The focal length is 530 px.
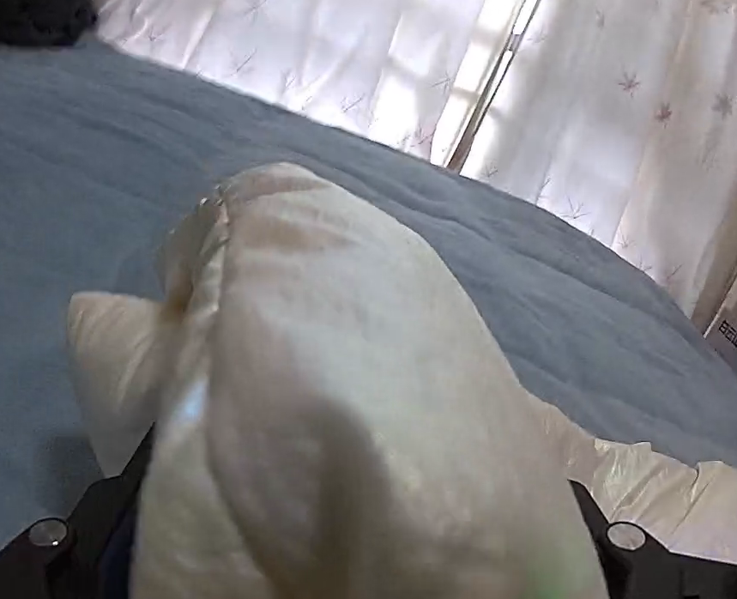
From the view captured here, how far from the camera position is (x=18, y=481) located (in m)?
0.168

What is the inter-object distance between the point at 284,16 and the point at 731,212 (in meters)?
1.213

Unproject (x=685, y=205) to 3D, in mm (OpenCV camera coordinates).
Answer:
(797, -229, 1142)

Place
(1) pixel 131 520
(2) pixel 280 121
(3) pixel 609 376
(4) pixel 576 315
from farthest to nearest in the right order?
(2) pixel 280 121, (4) pixel 576 315, (3) pixel 609 376, (1) pixel 131 520

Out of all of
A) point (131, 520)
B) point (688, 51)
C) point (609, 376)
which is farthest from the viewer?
point (688, 51)

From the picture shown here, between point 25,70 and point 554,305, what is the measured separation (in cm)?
75.3

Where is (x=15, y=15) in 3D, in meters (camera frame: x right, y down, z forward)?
(-0.665, -0.546, 0.739)

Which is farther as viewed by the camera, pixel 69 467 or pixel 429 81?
pixel 429 81

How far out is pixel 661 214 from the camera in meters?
1.183

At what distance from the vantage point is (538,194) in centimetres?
125.1

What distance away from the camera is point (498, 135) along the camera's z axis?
1.210 m

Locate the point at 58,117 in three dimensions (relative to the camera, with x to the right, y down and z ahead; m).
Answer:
(-0.325, -0.193, 0.470)

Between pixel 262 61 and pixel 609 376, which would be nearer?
pixel 609 376

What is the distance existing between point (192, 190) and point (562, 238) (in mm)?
741

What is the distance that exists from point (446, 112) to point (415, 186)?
1.701 feet

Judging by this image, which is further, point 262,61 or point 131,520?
point 262,61

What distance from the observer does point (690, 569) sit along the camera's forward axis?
6.5 cm

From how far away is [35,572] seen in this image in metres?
0.057

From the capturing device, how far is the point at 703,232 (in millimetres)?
1144

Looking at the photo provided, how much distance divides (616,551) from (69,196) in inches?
16.53

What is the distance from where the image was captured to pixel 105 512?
74mm

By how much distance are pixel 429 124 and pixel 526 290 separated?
733mm

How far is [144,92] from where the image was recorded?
2.134ft
